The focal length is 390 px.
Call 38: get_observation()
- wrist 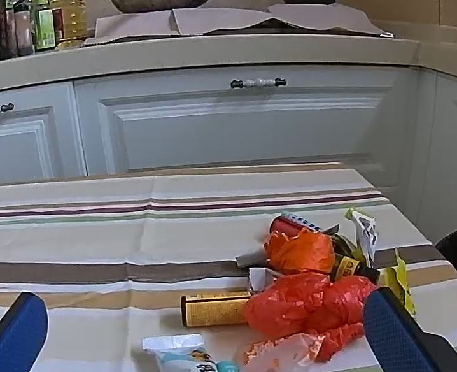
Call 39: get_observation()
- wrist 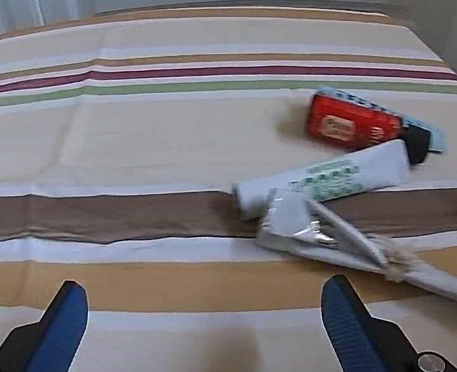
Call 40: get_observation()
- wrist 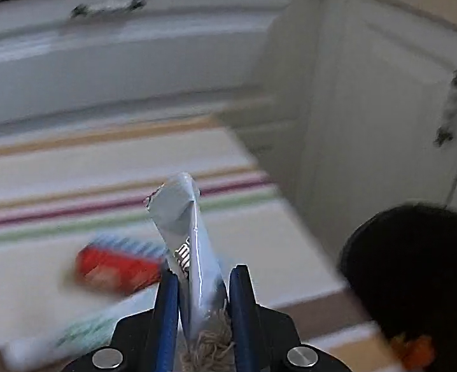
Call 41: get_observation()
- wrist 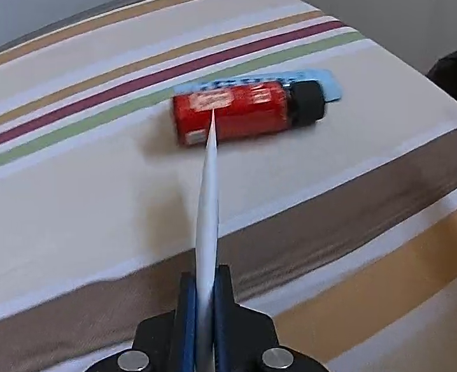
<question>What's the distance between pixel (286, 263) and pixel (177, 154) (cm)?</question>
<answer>7.5 cm</answer>
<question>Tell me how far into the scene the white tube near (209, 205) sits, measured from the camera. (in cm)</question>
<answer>13.1 cm</answer>
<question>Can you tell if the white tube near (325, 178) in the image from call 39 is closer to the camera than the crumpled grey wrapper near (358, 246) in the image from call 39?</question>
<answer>Nope</answer>
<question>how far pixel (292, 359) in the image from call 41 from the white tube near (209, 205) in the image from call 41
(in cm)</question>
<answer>6.4 cm</answer>
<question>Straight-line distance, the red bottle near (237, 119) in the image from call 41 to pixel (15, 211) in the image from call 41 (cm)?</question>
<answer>11.2 cm</answer>
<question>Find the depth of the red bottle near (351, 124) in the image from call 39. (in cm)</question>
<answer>20.2 cm</answer>
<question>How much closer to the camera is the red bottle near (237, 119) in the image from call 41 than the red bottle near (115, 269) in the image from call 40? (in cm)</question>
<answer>4.7 cm</answer>
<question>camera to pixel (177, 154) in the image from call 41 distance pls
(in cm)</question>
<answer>18.2 cm</answer>
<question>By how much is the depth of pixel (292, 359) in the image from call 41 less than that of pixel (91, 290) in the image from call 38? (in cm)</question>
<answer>24.0 cm</answer>
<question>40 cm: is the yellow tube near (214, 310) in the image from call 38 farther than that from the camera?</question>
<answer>Nope</answer>
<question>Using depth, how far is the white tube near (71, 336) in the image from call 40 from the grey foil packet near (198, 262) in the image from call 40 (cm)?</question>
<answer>11.2 cm</answer>
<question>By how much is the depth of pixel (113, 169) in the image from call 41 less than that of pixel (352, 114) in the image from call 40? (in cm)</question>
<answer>54.8 cm</answer>
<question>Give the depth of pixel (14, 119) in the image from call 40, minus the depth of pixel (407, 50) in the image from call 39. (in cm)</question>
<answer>31.1 cm</answer>
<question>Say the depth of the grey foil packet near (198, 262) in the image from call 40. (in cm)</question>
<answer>11.5 cm</answer>
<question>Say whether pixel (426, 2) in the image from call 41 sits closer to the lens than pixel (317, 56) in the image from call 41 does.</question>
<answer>Nope</answer>
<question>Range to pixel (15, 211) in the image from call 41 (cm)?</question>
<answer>16.4 cm</answer>
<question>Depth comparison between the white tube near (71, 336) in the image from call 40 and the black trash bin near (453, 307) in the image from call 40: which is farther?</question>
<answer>The black trash bin</answer>
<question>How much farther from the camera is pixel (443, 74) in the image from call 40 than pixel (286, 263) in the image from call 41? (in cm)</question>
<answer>35.9 cm</answer>
